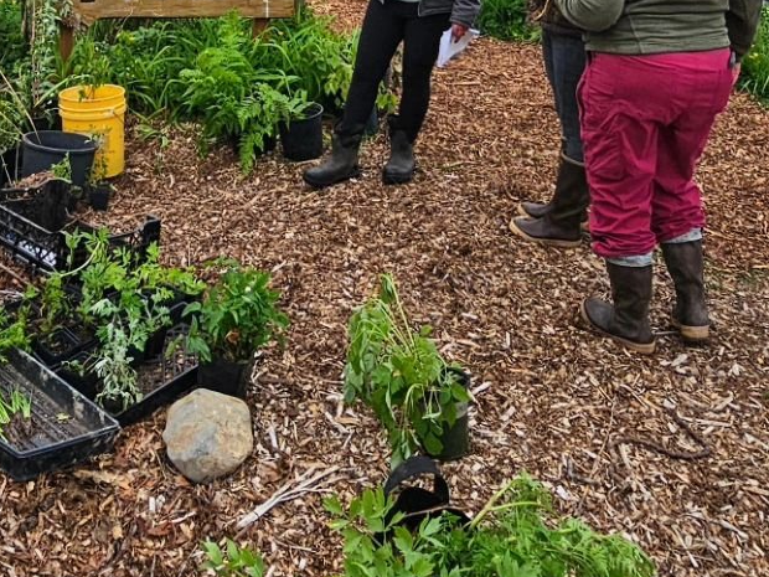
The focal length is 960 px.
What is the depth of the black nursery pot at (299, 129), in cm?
522.7
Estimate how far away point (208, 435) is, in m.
2.906
